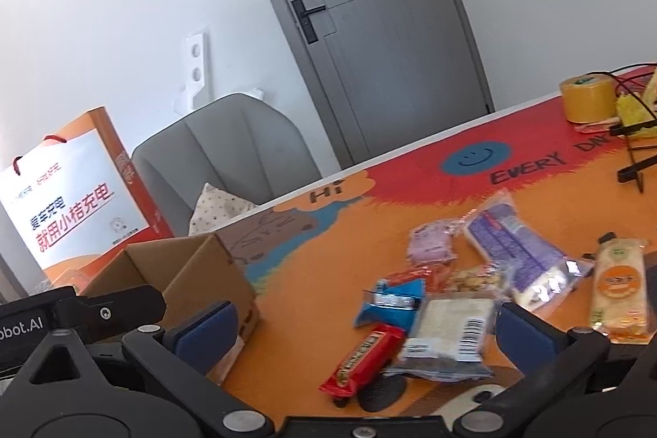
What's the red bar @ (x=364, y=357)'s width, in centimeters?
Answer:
2.4 centimeters
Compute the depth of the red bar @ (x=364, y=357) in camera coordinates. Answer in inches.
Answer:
10.6 inches
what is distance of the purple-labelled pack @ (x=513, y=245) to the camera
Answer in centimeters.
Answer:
29.6 centimeters
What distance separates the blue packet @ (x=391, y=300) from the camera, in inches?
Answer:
11.8 inches
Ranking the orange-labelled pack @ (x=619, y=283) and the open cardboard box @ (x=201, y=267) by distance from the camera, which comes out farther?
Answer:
The open cardboard box
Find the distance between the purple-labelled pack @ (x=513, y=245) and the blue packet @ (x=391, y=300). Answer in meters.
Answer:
0.102 meters
